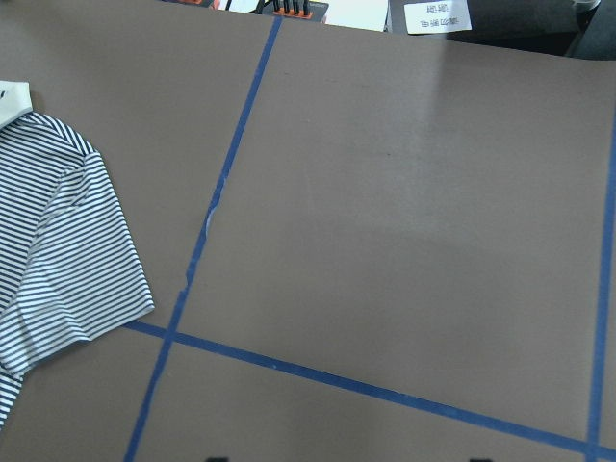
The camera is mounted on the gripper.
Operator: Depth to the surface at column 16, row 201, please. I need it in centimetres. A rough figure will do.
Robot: 52 centimetres.
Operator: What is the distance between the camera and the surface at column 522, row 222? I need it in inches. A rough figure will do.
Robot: 18 inches.
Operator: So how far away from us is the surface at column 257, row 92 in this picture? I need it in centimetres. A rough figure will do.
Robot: 53 centimetres.
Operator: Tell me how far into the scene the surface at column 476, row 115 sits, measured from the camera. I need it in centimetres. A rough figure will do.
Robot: 49 centimetres.
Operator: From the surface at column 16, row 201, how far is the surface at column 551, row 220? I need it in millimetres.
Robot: 591 millimetres.
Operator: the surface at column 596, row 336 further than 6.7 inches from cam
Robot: Yes.
